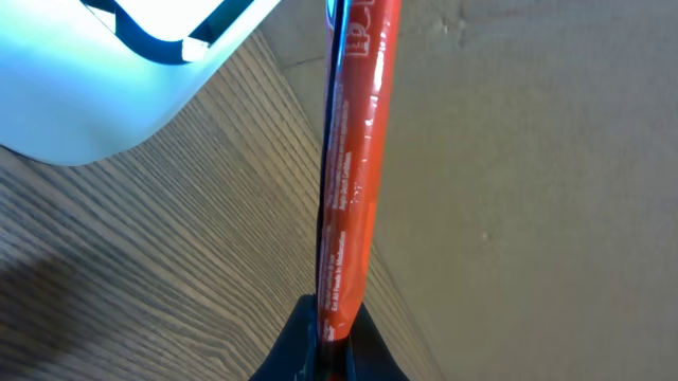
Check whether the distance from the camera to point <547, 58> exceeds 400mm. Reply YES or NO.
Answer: NO
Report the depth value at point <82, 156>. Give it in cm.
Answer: Approx. 10.9cm
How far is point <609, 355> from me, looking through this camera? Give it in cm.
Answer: Approx. 36.1cm
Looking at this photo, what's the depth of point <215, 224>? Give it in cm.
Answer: Approx. 17.9cm
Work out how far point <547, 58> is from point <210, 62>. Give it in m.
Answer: Approx. 0.174m
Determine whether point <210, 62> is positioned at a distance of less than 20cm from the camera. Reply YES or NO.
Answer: YES
